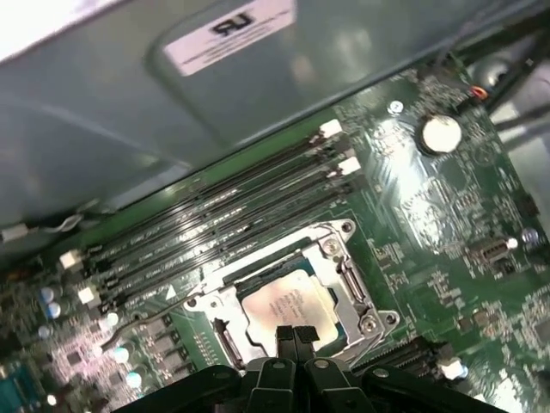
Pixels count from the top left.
For the coin battery near (443, 132) to get to the cpu cover near (348, 277), it must be dragged across the image to the left.
The vertical direction in the picture that takes the coin battery near (443, 132) to the green motherboard near (430, 224) is down.
In image terms, the vertical direction the cpu cover near (348, 277) must move to reach the coin battery near (443, 132) is up.
to get centred horizontally in the frame, the green motherboard near (430, 224) needs to go left.
